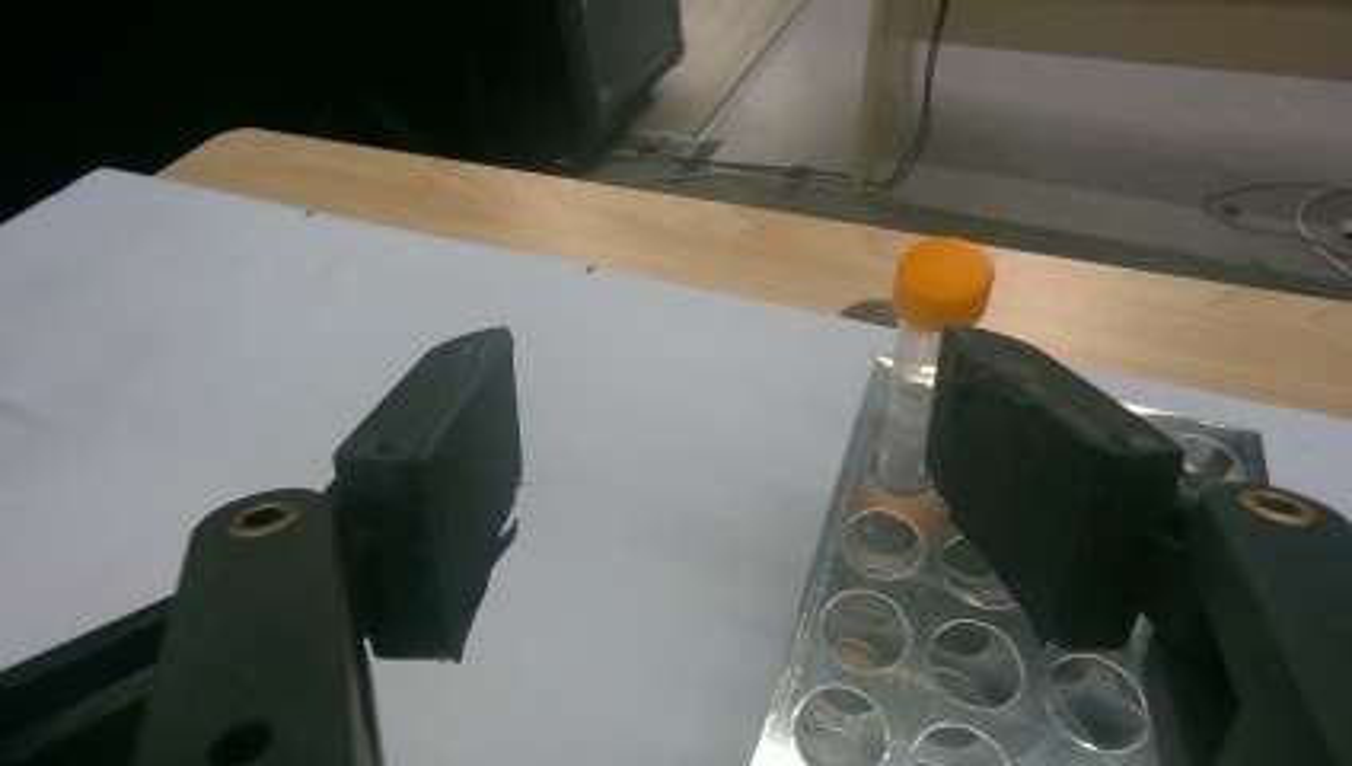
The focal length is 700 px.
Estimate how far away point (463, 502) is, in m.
0.079
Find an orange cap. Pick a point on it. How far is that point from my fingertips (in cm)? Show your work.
Where the fingertips would meet: pixel (730, 423), depth ≈ 11.2 cm
Orange cap: pixel (945, 272), depth ≈ 15.1 cm
Ahead = object depth − fingertip depth = 15.1 − 11.2 = 3.9 cm
Right of the fingertips ≈ 5.0 cm
Down from the fingertips ≈ -3.1 cm
Straight-line distance = √(ahead² + right² + down²) = √(3.9² + 5.0² + (-3.1)²) = 7.1 cm
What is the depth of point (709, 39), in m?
2.206
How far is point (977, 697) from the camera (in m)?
0.147
